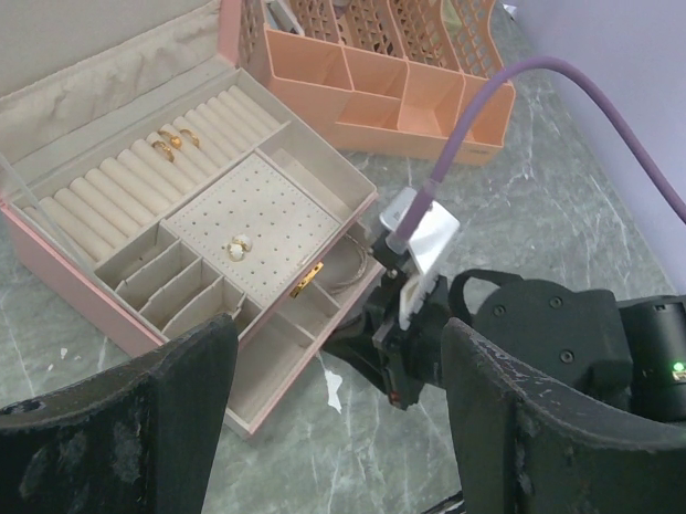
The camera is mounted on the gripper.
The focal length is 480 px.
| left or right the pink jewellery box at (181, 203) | left |
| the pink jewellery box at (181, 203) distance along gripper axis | 174 millimeters |
